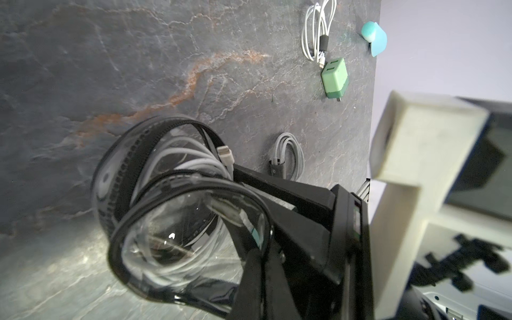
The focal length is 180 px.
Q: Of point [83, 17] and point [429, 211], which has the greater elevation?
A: Point [429, 211].
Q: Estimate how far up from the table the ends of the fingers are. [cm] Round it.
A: Roughly 8 centimeters.
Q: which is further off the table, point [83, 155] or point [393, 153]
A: Point [393, 153].
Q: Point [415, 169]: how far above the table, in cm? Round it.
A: Roughly 14 centimeters.
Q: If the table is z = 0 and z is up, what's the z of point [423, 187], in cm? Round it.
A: Roughly 14 centimeters.
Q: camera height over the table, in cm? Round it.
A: Roughly 14 centimeters.
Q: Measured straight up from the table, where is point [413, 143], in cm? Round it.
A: Roughly 14 centimeters.
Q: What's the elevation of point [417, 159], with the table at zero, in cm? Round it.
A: Roughly 14 centimeters.
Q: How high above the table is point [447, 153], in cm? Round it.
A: Roughly 14 centimeters.
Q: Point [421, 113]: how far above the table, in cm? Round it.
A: Roughly 14 centimeters.
